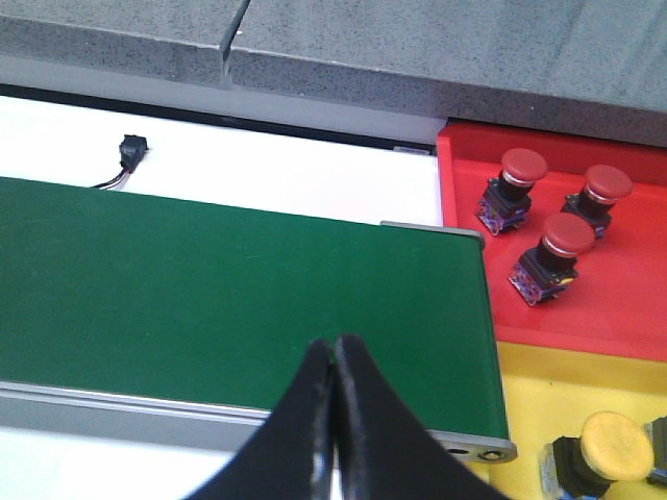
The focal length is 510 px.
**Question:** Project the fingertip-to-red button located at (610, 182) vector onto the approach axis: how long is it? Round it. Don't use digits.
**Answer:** Twelve inches

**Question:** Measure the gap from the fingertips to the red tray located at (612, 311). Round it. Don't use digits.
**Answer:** Fifteen inches

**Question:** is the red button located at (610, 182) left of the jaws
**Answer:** No

